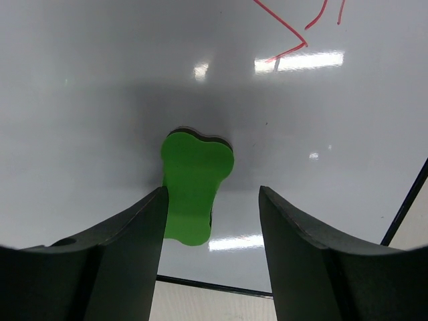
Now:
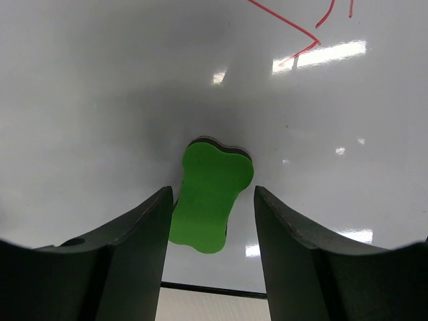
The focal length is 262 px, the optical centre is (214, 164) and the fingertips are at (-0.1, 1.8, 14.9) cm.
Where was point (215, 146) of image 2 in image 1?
[194, 136]
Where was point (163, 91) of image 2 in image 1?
[143, 78]
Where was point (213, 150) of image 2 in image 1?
[193, 140]
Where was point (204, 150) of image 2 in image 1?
[184, 140]
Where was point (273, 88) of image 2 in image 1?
[257, 85]
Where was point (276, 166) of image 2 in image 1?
[253, 162]
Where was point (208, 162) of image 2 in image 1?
[186, 152]
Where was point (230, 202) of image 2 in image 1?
[212, 192]
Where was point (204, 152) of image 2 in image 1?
[184, 142]
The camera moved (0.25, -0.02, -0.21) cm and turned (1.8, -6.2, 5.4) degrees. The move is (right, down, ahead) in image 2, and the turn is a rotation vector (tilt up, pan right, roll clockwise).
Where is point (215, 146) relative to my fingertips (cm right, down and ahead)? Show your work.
Same point in image 1: (194, 136)
Lens distortion: small
With the camera's turn undone = (194, 136) rotated by (-1.8, 6.2, -5.4) degrees = (220, 145)
Parallax in x = 220 − 215 = 5 px, too small to triangulate
Depth ≈ 15.0 cm
Right of the camera = (x − centre x) × depth / focal length = (215 − 214) × 15.0 / 262 = 0.1 cm
Down from the camera = (y − centre y) × depth / focal length = (146 − 164) × 15.0 / 262 = -1.0 cm
From the fingertips = (right, down, depth) − fingertips = (0.1, -1.0, 15.0) − (-0.1, 1.8, 14.9) = (0.2, -2.8, 0.1) cm
Between the fingers? no
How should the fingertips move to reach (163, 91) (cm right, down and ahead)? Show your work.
Same point in image 1: (143, 78)
Lens distortion: small
With the camera's turn undone = (143, 78) rotated by (-1.8, 6.2, -5.4) degrees = (166, 94)
Parallax in x = 166 − 163 = 3 px, too small to triangulate
Depth ≈ 15.3 cm
Right of the camera = (x − centre x) × depth / focal length = (163 − 214) × 15.3 / 262 = -3.0 cm
Down from the camera = (y − centre y) × depth / focal length = (91 − 164) × 15.3 / 262 = -4.3 cm
From the fingertips = (right, down, depth) − fingertips = (-3.0, -4.3, 15.3) − (-0.1, 1.8, 14.9) = (-2.9, -6.1, 0.4) cm
Between the fingers? no
